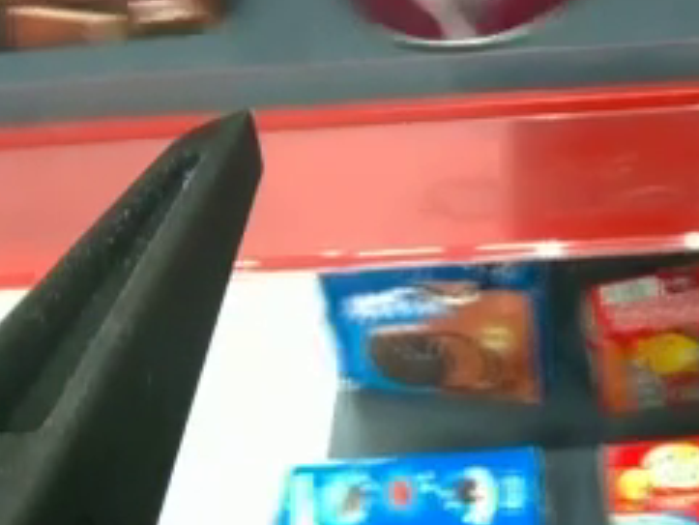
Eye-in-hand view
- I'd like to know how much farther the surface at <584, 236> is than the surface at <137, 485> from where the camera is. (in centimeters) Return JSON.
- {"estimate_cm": 11.6}
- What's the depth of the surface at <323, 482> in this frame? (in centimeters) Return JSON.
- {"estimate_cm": 50.8}
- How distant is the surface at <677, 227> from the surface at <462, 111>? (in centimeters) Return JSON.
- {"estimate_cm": 5.6}
